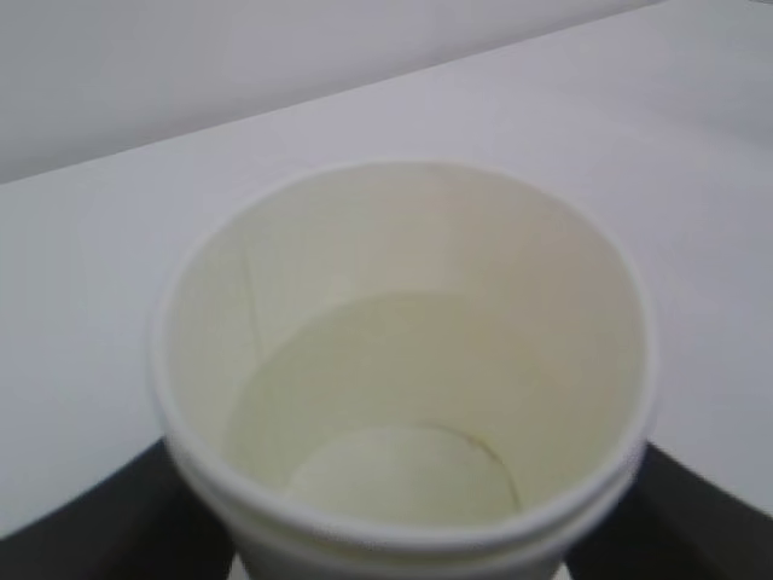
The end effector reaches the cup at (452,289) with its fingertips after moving 12 millimeters right, 24 millimeters up and 15 millimeters forward.
